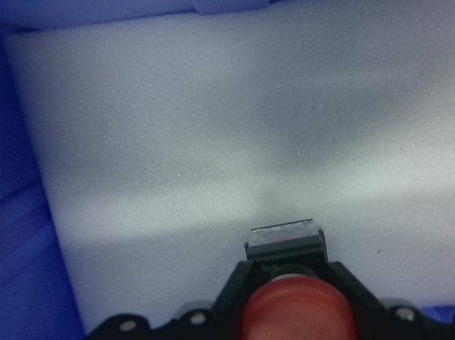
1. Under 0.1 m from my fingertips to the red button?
yes
